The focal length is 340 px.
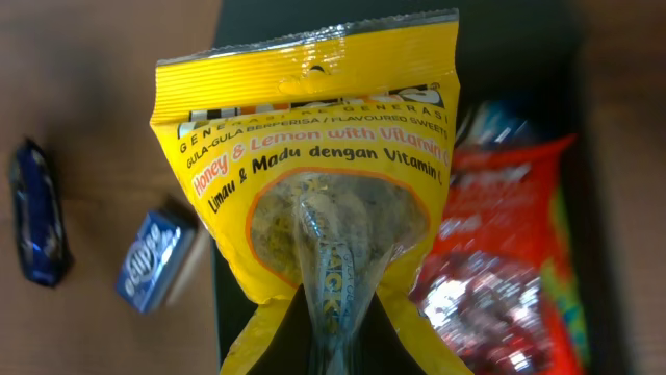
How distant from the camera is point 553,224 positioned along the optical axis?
0.17 m

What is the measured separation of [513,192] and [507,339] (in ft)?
0.24

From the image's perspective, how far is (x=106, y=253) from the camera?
31.7cm

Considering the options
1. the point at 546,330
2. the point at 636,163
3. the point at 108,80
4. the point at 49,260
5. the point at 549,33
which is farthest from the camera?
the point at 108,80

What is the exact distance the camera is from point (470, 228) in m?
0.17

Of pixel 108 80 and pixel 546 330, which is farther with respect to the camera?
pixel 108 80

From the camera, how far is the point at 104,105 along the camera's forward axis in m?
0.34

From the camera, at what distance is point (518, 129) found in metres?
0.17

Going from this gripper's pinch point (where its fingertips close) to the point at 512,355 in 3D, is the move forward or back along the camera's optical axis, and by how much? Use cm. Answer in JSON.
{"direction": "forward", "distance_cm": 7.0}

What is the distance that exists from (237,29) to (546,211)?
27.2cm

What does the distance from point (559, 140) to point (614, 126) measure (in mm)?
75

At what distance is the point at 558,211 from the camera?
169 mm

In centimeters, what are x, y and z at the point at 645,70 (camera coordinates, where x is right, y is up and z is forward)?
(19.4, 7.1, 20.6)

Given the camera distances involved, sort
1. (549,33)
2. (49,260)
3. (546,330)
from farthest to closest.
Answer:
(49,260)
(549,33)
(546,330)

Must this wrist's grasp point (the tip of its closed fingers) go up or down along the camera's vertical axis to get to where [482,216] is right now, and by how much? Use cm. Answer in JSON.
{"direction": "up", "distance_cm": 1.9}

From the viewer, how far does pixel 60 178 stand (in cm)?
34.4

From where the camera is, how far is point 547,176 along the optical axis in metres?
0.17

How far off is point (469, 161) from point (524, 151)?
0.03m

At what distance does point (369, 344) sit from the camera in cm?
6.2

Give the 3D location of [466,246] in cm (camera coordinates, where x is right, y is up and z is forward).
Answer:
(6.9, -3.1, 17.1)

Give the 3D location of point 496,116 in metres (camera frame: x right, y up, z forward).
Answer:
(0.087, 0.036, 0.174)

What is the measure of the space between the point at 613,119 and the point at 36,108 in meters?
0.52

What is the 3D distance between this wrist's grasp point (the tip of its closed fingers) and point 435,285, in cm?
10.1

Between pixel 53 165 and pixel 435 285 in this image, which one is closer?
pixel 435 285

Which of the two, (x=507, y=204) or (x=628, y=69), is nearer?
(x=507, y=204)

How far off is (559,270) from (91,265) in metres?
0.38

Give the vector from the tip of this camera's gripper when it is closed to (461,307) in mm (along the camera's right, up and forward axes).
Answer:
(68, -28, 77)
